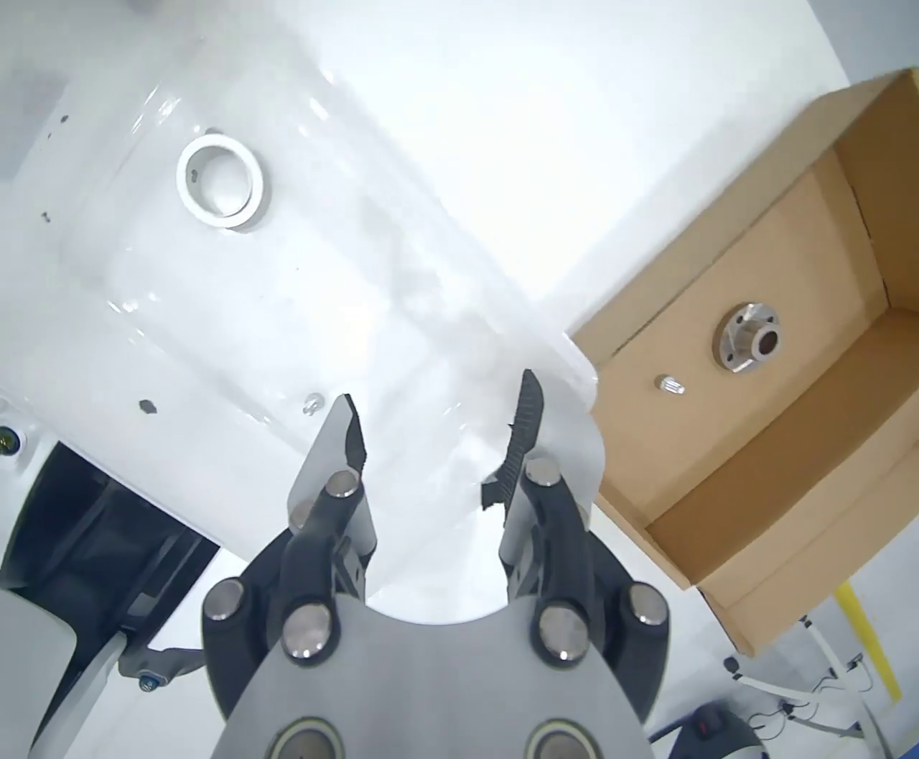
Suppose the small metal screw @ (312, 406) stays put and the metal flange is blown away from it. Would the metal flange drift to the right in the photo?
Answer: Yes.
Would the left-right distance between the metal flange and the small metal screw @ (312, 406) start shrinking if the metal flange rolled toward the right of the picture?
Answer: No.
